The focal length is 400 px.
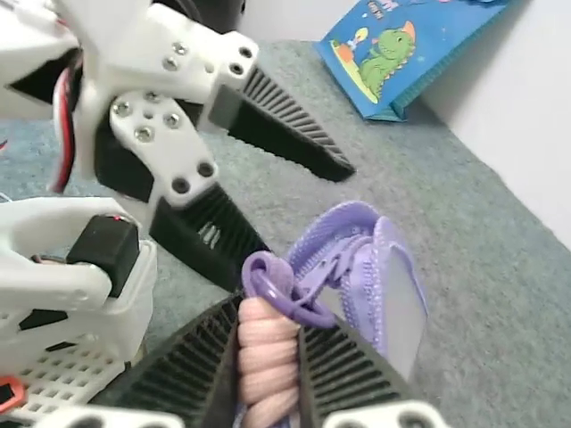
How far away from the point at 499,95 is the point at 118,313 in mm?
559

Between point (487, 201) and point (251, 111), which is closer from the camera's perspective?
point (251, 111)

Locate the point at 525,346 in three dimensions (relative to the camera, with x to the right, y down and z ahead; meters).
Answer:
(0.208, 0.119, 0.364)

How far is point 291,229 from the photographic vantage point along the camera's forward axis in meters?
0.383

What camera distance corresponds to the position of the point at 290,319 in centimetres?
10.8

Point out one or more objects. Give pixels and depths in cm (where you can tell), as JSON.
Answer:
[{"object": "pouch", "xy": [380, 268]}, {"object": "pink coiled strap", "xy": [263, 356], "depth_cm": 10.2}, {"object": "purple zipper ring", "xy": [272, 286]}, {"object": "blue bag", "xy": [401, 45], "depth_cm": 55.8}]

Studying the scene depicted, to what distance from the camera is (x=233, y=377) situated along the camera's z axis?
99 millimetres

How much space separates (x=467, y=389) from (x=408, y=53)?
1.396 ft

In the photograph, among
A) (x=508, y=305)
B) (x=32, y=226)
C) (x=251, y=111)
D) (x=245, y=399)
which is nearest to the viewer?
(x=245, y=399)

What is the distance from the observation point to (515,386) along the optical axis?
33.7 centimetres

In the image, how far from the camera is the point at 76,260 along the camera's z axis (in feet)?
0.658

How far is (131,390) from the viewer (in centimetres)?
8.0

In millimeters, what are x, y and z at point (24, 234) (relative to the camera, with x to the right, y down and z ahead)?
(-140, 11, 210)

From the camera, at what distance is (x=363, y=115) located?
1.749 feet

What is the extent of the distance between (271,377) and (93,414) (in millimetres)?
44

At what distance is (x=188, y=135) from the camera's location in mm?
128

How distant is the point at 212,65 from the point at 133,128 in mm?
39

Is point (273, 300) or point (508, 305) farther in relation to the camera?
point (508, 305)
